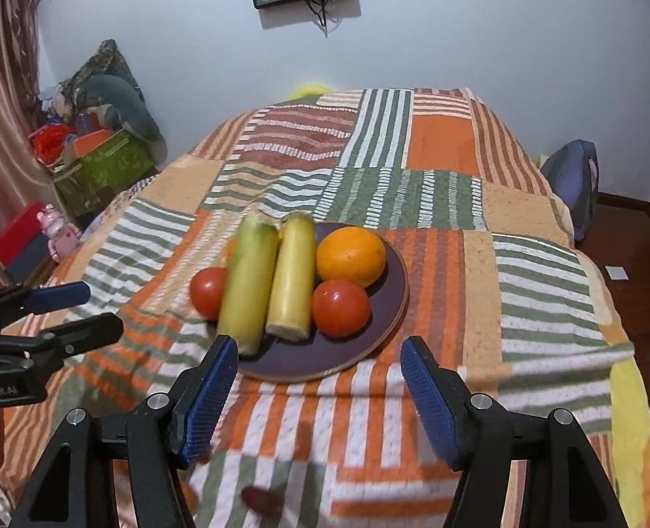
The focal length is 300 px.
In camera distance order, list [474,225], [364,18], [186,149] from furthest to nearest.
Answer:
[186,149] > [364,18] > [474,225]

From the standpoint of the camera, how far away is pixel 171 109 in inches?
50.67

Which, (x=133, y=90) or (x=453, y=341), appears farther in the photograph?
(x=133, y=90)

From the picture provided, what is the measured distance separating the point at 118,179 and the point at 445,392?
165.4cm

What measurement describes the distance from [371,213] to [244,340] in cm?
23.0

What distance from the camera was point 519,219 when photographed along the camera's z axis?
13.51 inches

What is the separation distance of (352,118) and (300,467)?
0.554 metres

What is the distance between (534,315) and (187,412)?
279 millimetres

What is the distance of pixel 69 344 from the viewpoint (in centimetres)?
11.2

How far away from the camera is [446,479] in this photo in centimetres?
14.5

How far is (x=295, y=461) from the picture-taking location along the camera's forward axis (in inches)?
6.71

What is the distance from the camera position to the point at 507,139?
460mm

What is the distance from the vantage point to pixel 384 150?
459 mm

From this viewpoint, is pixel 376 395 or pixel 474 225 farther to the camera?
pixel 474 225

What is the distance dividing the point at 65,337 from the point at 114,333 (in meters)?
0.033

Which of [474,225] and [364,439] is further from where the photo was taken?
[474,225]

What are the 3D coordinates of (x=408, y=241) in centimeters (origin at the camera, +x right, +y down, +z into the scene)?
(9.2, -2.5, 32.3)

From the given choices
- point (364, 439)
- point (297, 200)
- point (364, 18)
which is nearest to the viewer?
point (364, 439)

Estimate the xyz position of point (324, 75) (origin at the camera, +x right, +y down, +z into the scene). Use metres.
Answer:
(0.001, -0.811, 1.116)

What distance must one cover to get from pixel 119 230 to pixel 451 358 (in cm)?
47.1

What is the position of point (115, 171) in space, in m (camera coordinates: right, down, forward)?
(-1.055, -0.475, 1.210)

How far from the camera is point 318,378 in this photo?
8.31 inches

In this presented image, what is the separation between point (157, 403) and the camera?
69mm
